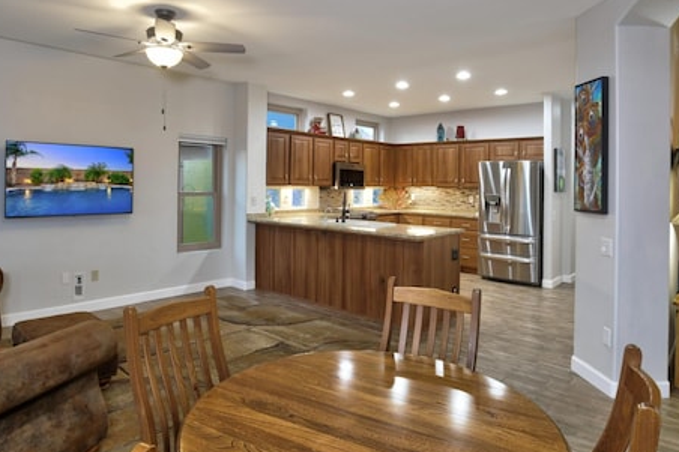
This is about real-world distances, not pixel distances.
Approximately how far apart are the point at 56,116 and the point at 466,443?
16.1ft

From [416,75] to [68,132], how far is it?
394cm

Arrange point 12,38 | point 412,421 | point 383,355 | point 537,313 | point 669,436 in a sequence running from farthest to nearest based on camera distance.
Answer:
point 537,313
point 12,38
point 669,436
point 383,355
point 412,421

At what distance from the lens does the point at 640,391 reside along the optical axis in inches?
42.1

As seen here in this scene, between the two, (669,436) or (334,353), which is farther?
(669,436)

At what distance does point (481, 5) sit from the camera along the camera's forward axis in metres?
3.49

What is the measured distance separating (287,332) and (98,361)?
7.73 ft

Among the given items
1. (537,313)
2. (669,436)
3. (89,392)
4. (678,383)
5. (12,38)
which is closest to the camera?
(89,392)

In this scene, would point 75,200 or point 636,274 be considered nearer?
point 636,274

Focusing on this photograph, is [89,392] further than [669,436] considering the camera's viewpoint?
No

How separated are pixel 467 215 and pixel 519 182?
4.19ft

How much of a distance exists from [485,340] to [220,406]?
11.8ft

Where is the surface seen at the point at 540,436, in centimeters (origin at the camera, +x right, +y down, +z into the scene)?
(52, 55, 127)

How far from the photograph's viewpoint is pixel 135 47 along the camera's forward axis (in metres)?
4.51

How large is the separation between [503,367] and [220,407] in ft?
9.82

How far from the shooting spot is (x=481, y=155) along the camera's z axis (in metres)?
8.00

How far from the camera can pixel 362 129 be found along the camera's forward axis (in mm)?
8873

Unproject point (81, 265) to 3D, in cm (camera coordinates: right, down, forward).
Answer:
(-276, 42, 489)

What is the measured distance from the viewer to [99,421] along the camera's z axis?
238 centimetres

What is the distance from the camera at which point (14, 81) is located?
4278 millimetres

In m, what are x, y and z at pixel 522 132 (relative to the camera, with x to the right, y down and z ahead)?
(2.97, -1.53, 7.84)

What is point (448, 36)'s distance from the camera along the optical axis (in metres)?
4.22

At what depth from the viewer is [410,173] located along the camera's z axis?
888 centimetres
